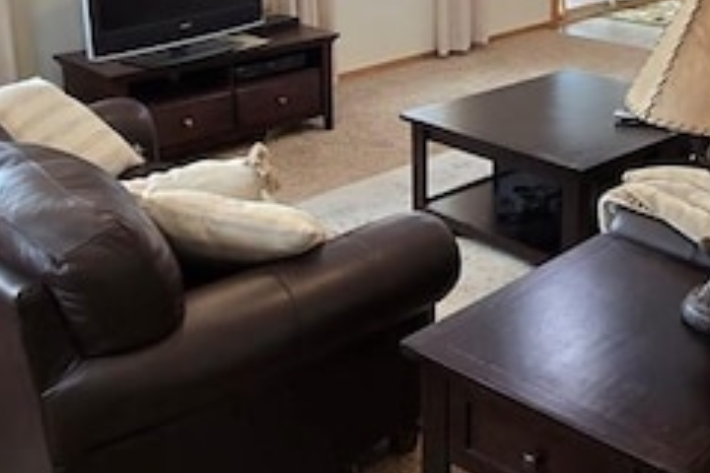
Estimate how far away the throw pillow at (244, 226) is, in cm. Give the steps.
Opposite edges: (144, 212), (328, 236)
True size ~ 36.8 cm
Apparent size = sqrt((328 - 144)**2 + (236 - 212)**2) = 186 px
Focal length ~ 1010 px
Depth = focal length * true size / apparent size = 1010 * 36.8 / 186 = 199.8 cm
